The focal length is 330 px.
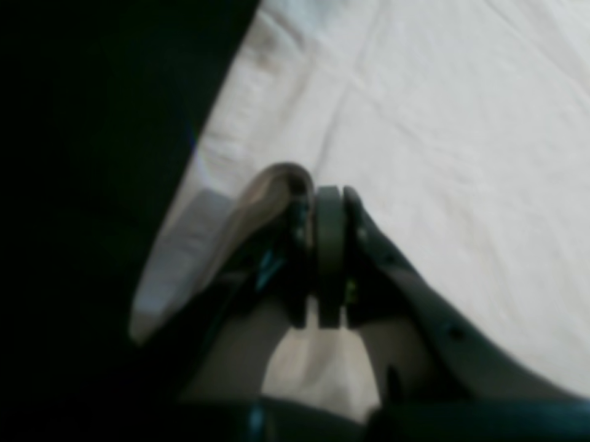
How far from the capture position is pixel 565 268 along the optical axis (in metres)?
0.227

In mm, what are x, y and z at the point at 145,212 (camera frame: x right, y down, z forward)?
(-56, -3, 131)

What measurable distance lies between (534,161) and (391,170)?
0.436ft

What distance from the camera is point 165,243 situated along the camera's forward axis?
13.2cm

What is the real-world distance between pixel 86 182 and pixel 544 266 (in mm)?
269

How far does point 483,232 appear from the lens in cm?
19.9

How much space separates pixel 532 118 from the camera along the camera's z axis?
9.20 inches

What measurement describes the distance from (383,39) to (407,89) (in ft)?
0.102

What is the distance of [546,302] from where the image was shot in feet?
0.701

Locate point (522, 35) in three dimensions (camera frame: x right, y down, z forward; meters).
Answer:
(0.174, -0.142, 0.241)

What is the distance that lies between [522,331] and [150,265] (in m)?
0.218

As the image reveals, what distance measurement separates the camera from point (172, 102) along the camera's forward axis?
0.138 meters

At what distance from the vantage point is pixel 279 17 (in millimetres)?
160

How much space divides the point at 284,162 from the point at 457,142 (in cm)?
11.9

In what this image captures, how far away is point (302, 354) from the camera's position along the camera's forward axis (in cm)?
14.7

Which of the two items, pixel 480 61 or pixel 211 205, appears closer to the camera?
pixel 211 205

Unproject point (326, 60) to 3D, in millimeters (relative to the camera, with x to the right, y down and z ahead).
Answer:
(16, -81, 169)

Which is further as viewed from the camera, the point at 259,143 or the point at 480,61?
the point at 480,61

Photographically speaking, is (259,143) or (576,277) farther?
(576,277)

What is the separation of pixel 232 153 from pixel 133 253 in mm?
55

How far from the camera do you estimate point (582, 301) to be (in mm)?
230
